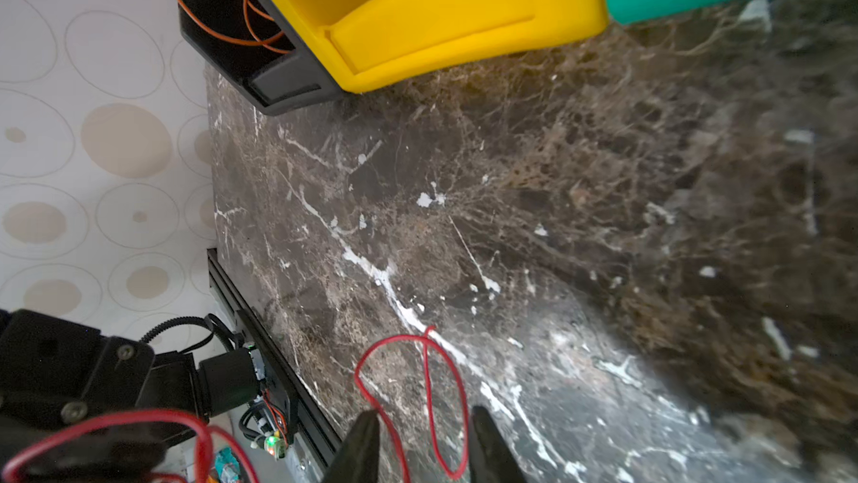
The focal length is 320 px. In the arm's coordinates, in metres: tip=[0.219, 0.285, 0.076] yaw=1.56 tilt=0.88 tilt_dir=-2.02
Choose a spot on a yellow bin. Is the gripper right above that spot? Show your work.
Yellow bin: at (387, 24)
Where the gripper would land: (530, 353)
Error right in the picture ~ -0.036 m
Error up in the picture ~ 0.121 m
Picture right, in the arm's axes = (cos(yaw), sin(yaw)) = (cos(1.56), sin(1.56)) = (0.011, 1.000)
Picture up, in the arm's axes = (-sin(yaw), cos(yaw)) = (-1.000, 0.011)
Move = error right * picture right + error up * picture up = -0.036 * (0.011, 1.000) + 0.121 * (-1.000, 0.011) = (-0.121, -0.035) m
Goal = tip + move = (0.219, 0.285) + (-0.121, -0.035) = (0.098, 0.250) m
Distance to move = sqrt((-0.121)**2 + (-0.035)**2) = 0.126 m
Lined up (within 0.02 m)? 0.126 >= 0.02, so no
